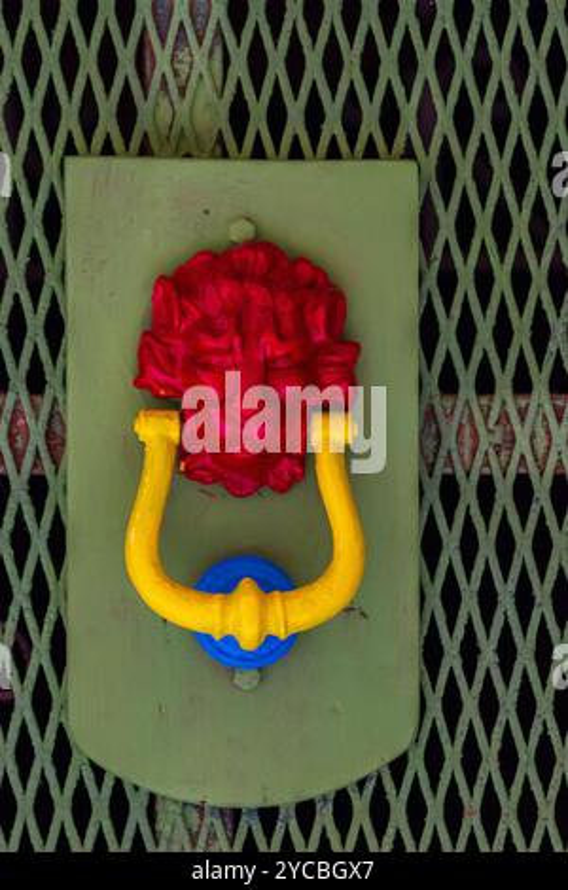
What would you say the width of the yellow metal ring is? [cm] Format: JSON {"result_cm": 10.5}
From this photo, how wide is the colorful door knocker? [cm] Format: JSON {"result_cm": 9.3}
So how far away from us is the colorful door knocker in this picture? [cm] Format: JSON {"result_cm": 76.1}
